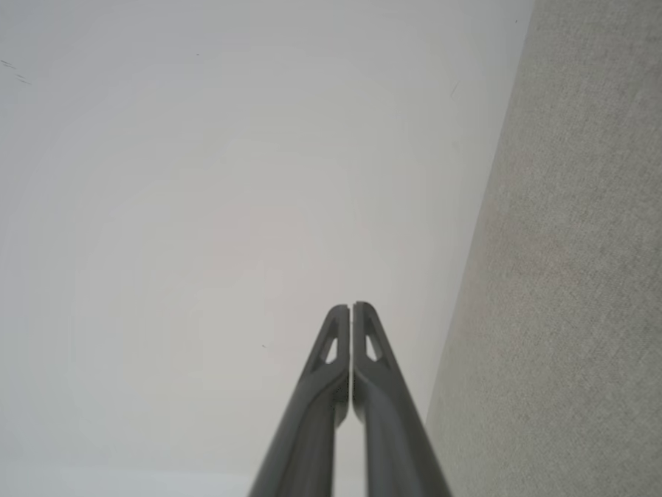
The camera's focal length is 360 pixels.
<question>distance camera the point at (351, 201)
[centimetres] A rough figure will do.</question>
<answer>49</answer>
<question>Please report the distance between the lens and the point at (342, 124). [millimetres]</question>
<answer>448</answer>
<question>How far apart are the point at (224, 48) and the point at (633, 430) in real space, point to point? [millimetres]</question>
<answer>490</answer>
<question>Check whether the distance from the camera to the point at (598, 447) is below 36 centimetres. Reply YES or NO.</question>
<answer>YES.</answer>
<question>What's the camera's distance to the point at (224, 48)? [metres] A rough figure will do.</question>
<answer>0.42</answer>
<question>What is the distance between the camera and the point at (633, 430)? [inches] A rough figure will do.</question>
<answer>6</answer>
